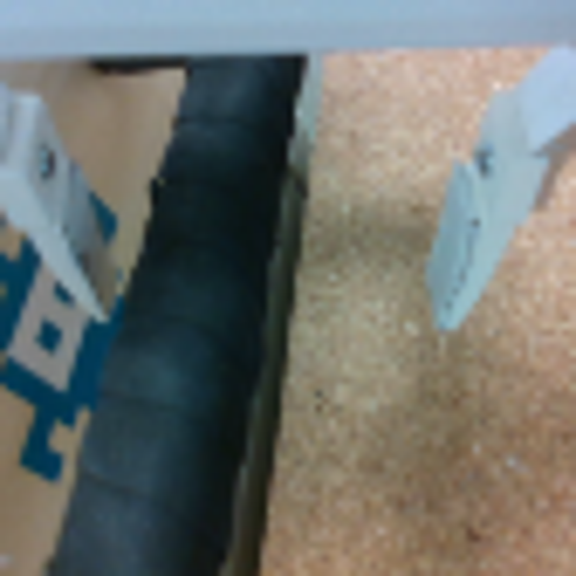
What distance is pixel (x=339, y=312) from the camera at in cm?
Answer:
31.9 centimeters
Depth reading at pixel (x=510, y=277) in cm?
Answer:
29.6 centimeters
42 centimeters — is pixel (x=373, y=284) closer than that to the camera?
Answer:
Yes
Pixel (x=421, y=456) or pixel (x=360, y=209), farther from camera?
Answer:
Pixel (x=360, y=209)
